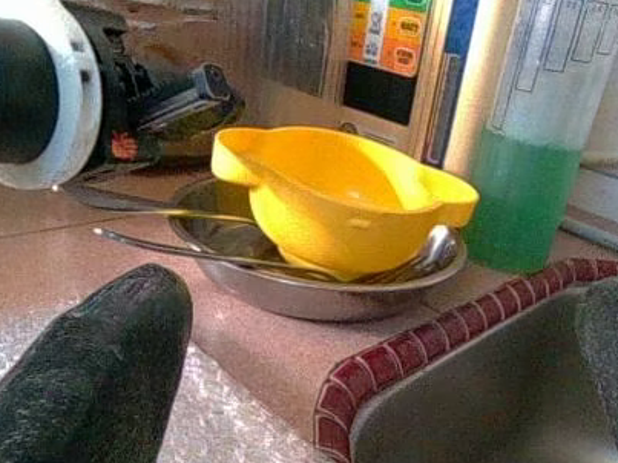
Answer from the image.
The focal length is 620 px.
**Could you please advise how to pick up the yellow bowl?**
Grip it gently by one of its protruding side tabs and lift it straight up, taking care not to disturb the utensils beside it.

**How much farther into the scene does point (388, 368) lie than point (229, 105)? Give it in centimeters.**
Just about 5.9 cm.

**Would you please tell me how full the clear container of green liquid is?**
Partly full

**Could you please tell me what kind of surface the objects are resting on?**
A countertop beside a sink

